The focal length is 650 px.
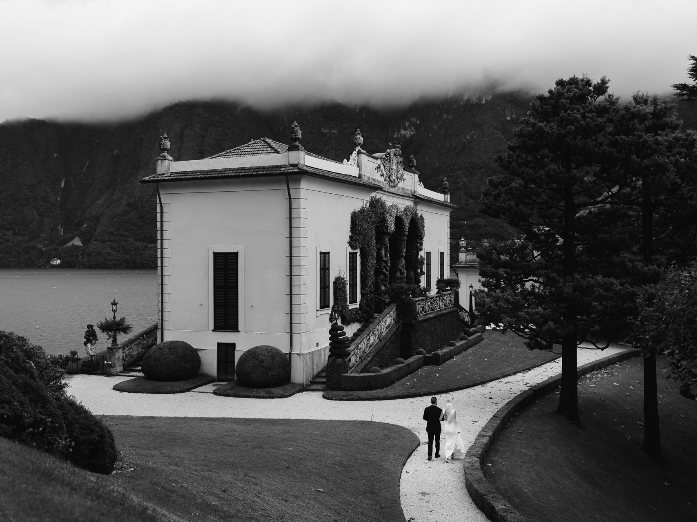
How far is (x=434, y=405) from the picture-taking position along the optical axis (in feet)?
49.6

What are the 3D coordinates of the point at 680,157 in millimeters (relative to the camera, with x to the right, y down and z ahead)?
(10151, -3182, 20061)

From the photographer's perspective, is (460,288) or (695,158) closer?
(695,158)

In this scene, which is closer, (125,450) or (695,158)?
(125,450)

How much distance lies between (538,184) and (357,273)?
9.40 m

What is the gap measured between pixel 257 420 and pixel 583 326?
33.2 feet

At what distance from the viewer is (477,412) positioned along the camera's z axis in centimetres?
2009

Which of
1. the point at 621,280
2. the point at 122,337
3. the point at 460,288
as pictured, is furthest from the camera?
the point at 122,337

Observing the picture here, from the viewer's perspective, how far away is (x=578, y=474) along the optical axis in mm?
16973

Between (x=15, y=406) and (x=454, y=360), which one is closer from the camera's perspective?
(x=15, y=406)

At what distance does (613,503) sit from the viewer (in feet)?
53.0

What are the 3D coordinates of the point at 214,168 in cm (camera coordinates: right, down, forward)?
(-512, -354, 2500)

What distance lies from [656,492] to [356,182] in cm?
1531

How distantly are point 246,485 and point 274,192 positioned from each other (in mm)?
13804

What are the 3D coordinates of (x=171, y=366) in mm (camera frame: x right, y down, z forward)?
(-6330, 3755, 23291)

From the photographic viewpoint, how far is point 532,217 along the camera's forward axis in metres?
23.8

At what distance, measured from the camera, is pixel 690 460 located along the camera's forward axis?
72.5ft

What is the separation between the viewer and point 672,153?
65.4 feet

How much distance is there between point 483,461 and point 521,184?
9867 millimetres

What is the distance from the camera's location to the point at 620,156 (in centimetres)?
1997

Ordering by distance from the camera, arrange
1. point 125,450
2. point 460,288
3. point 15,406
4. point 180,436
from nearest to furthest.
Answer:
point 15,406
point 125,450
point 180,436
point 460,288

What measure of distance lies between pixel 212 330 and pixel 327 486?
12.7 metres

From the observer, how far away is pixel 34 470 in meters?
7.44
